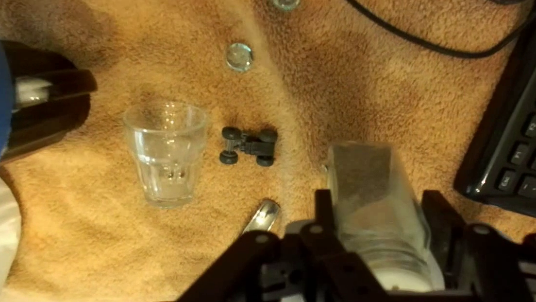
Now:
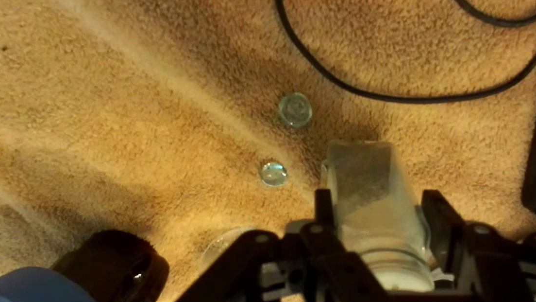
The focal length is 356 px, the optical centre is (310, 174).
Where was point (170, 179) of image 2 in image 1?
[138, 19]
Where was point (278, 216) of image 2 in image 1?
[226, 104]
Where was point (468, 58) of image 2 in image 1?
[450, 10]
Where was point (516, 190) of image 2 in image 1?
[452, 170]
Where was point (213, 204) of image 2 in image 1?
[170, 61]
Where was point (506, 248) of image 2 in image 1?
on the gripper
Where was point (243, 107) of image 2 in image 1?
out of view
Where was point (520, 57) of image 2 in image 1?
[493, 33]
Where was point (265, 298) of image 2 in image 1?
on the gripper
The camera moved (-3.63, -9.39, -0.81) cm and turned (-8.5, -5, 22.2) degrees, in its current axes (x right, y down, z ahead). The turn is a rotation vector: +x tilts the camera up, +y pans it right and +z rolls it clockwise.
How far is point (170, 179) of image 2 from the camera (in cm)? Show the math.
Match in image 1: (138, 19)
Lens distortion: small
Without the rotation = (138, 19) rotated by (8.5, 5, -22.2) degrees = (109, 36)
Disparity in y = 36 - 179 = -143 px
Pixels from centre = 36 - 174 = -138 px
Depth = (focal length · move down - pixels from centre · move ahead) / disparity = (356 · (-9.39) - (-138) · (-0.81)) / (-143) = (-3342.84 - 111.78) / (-143) = -3454.62 / (-143) = 24.2 cm
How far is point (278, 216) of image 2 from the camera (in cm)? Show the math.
Match in image 1: (226, 104)
Lens distortion: small
Without the rotation = (226, 104) rotated by (8.5, 5, -22.2) degrees = (225, 83)
Disparity in y = 83 - 216 = -133 px
Pixels from centre = 83 - 174 = -91 px
Depth = (focal length · move down - pixels from centre · move ahead) / disparity = (356 · (-9.39) - (-91) · (-0.81)) / (-133) = (-3342.84 - 73.71) / (-133) = -3416.55 / (-133) = 25.7 cm
